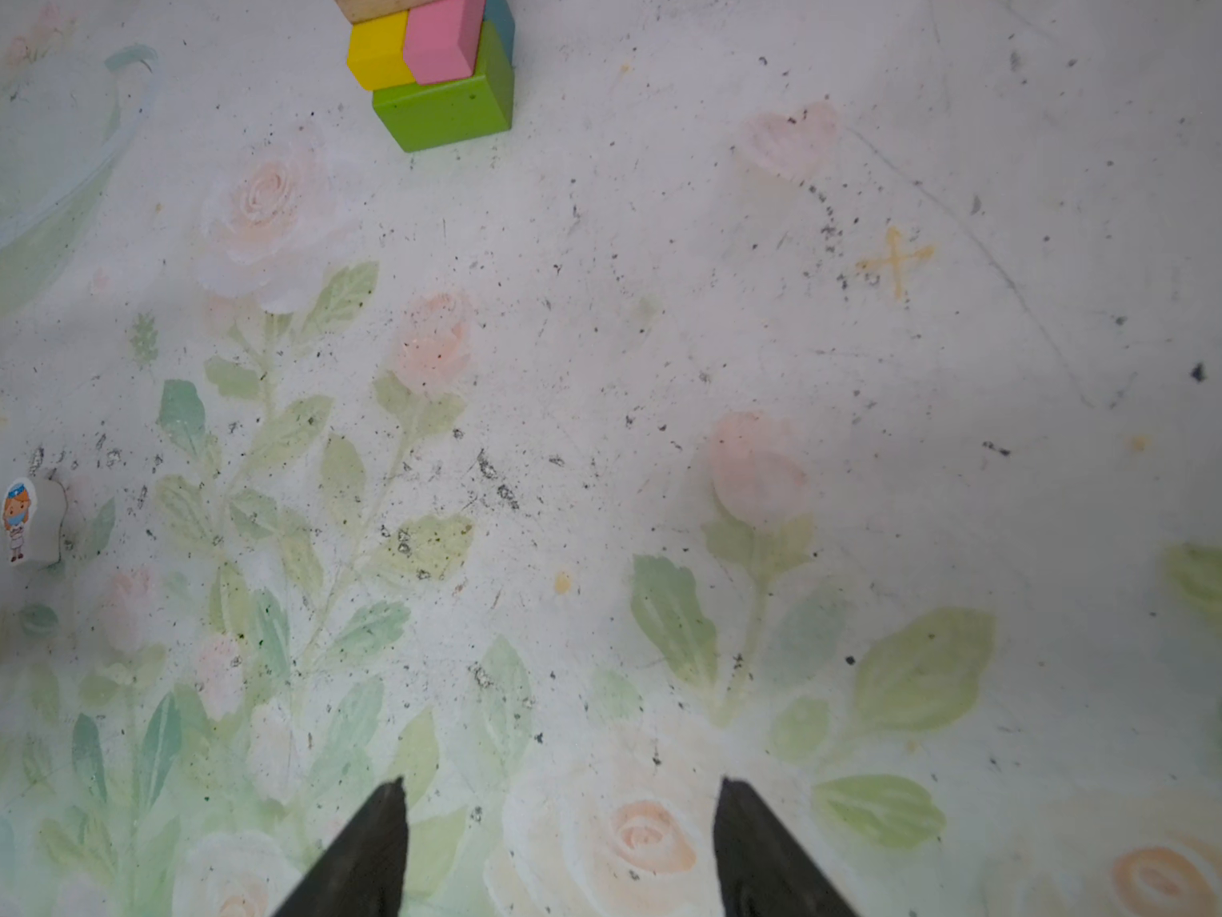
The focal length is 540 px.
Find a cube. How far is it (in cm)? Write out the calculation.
Pixel: (450, 112)
Edge pixels: (395, 140), (510, 67)
Size in the image = √((510 − 395)² + (140 − 67)²) = 136 px
Physical size ≈ 6.5 cm
Depth = focal length × physical size ÷ size in the image = 540 × 6.5 ÷ 136 = 25.8 cm
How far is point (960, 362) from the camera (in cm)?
19.3
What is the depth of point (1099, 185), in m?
0.19
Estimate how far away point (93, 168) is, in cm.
36.6
